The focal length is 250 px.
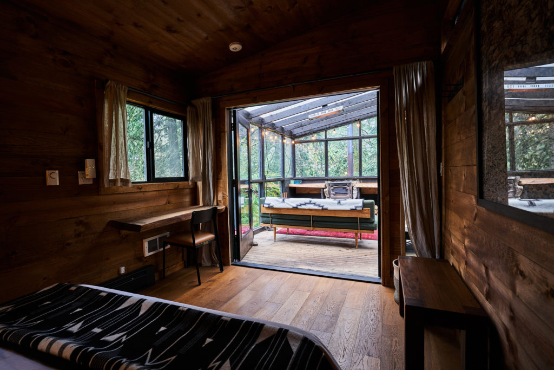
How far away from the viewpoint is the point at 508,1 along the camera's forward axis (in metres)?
0.99

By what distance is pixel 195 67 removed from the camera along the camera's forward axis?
10.9 feet

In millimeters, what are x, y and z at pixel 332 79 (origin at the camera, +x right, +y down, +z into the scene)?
(631, -1183, 2863)

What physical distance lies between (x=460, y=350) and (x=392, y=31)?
9.23 feet

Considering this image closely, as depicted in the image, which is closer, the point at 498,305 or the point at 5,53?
the point at 498,305

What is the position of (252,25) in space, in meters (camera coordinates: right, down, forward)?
(-0.26, -1.70, 2.72)

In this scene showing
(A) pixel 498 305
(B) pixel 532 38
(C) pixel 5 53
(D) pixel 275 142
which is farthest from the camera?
(D) pixel 275 142

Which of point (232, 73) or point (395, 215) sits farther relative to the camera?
point (232, 73)

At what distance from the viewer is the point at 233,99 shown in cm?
338

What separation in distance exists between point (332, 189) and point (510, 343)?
6532 millimetres

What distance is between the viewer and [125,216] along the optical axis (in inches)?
105

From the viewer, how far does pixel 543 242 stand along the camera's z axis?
0.81 m

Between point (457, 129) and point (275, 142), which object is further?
point (275, 142)

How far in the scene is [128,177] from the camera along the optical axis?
2.53 meters

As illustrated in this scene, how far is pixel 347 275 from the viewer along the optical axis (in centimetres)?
303

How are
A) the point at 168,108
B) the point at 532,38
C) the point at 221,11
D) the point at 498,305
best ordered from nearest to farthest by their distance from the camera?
the point at 532,38 < the point at 498,305 < the point at 221,11 < the point at 168,108

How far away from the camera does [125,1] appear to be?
2.13 meters

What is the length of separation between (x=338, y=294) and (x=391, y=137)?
1715 mm

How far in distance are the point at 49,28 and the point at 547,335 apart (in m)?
3.46

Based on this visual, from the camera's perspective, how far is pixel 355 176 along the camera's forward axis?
8.09 metres

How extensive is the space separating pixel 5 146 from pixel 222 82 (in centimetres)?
231

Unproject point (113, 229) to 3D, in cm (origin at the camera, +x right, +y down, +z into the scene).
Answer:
(-165, 45, 256)

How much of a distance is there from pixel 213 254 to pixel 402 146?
270cm
